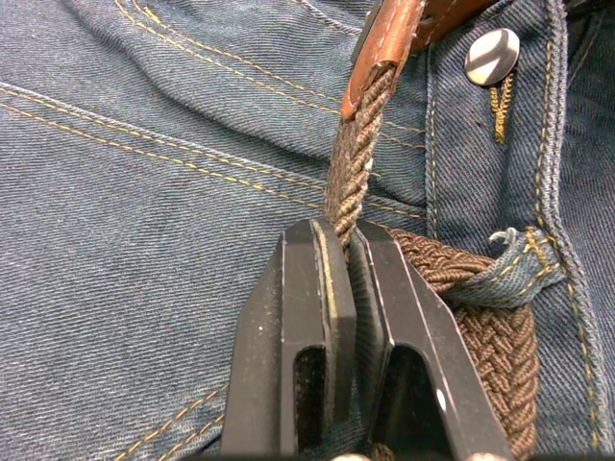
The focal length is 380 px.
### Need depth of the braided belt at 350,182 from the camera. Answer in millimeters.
Roughly 79 mm

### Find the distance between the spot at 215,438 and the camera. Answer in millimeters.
Roughly 93 mm

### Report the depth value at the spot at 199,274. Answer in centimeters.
Roughly 11.3 cm

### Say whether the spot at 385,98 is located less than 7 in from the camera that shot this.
Yes

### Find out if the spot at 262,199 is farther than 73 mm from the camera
Yes

